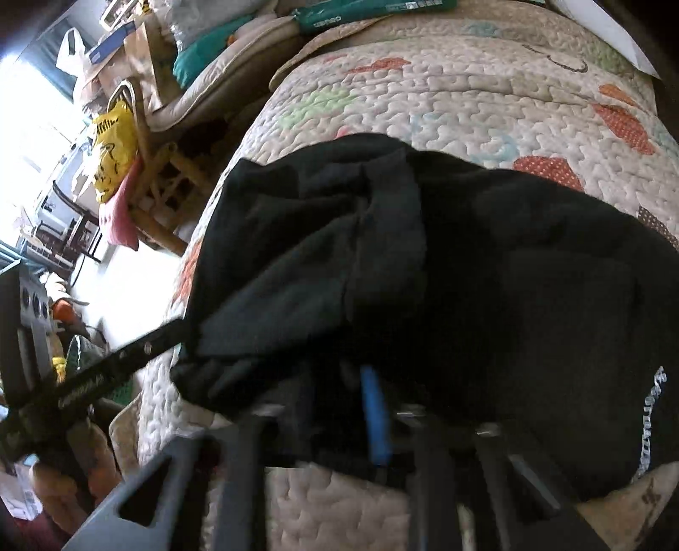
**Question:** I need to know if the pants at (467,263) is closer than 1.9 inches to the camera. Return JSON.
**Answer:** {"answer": false}

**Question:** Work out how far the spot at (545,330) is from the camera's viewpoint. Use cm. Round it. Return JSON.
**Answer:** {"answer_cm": 10}

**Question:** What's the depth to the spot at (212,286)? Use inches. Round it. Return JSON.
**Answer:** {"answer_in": 7}

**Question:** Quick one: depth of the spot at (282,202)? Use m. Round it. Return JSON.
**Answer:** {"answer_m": 0.16}

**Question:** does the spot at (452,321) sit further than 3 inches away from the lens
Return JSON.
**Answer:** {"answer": true}

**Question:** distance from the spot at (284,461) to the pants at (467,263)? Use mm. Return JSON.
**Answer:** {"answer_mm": 116}

